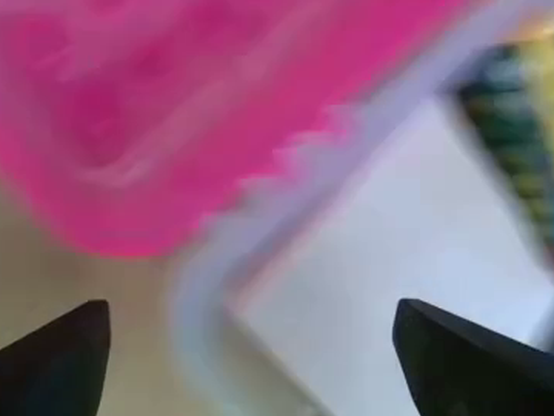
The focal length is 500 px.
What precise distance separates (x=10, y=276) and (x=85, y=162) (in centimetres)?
3.1

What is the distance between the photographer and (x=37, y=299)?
0.353 ft

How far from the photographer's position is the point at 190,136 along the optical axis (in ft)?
0.39

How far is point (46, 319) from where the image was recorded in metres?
0.11

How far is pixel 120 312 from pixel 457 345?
0.07 meters

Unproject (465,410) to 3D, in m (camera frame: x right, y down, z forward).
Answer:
(0.030, 0.032, 0.083)

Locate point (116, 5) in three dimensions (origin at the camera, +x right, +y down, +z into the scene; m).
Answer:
(-0.035, -0.044, 0.108)

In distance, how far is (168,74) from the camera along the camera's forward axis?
0.374 feet

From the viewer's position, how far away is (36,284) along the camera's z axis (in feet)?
0.35

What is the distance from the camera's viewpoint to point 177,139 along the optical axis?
11.7cm

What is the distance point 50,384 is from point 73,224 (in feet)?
0.15

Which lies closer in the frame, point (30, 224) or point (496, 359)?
point (496, 359)

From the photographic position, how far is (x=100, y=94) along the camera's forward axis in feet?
0.35

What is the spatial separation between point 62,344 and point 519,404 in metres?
0.07

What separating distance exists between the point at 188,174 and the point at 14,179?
0.04m

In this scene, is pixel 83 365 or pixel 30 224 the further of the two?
pixel 30 224

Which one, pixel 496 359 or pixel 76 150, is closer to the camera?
pixel 496 359

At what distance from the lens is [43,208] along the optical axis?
10.6 centimetres

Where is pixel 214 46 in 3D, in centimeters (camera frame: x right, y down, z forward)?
(-1.5, -3.7, 11.8)

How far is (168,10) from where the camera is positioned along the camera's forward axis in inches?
4.46
